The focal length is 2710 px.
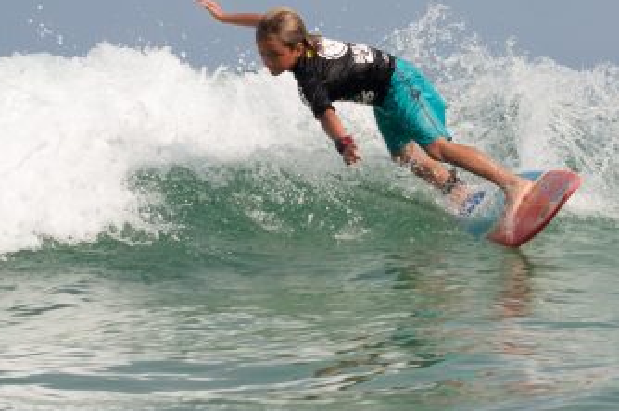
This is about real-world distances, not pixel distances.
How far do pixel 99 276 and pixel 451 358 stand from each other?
6.03m

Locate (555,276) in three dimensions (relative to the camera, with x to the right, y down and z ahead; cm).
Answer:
(151, 44, 1671)

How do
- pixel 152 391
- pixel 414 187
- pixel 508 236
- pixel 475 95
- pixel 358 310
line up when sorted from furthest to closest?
pixel 475 95, pixel 414 187, pixel 508 236, pixel 358 310, pixel 152 391

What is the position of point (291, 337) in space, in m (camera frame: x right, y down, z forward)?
(-0.08, 0.62, 12.68)

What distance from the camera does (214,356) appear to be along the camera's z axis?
11779 mm

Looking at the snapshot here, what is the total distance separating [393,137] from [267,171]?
309cm

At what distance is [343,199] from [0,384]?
1242 centimetres

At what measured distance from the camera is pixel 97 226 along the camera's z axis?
19855 millimetres

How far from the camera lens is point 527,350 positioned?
37.3 ft

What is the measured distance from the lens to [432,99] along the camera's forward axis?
20855 millimetres

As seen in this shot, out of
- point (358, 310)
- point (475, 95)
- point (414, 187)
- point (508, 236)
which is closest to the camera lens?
point (358, 310)

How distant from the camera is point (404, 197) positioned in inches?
911

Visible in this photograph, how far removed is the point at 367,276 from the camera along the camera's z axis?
17.0 m

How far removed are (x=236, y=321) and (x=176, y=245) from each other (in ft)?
17.4

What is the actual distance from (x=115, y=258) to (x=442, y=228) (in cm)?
386

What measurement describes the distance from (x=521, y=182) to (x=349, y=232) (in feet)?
6.36

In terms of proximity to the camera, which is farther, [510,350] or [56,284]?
[56,284]

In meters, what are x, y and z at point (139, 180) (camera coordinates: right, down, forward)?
(-1.38, -0.20, 22.12)

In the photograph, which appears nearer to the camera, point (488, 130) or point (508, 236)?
point (508, 236)

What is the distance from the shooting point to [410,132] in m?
20.5

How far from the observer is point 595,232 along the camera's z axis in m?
21.1

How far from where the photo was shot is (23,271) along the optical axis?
17358mm
